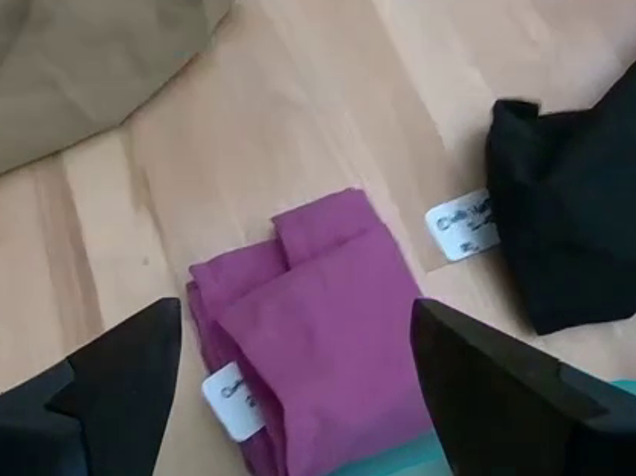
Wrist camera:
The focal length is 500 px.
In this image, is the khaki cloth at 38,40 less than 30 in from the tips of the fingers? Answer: yes
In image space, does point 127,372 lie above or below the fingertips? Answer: below
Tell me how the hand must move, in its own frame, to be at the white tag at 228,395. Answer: left by 0.9 in, down by 4.2 in and forward by 4.2 in
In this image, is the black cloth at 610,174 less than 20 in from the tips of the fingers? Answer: yes
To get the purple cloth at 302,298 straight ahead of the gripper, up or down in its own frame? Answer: down
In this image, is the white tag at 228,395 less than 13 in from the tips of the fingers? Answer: yes
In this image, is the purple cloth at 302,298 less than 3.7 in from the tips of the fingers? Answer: no
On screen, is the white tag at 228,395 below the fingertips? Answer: yes
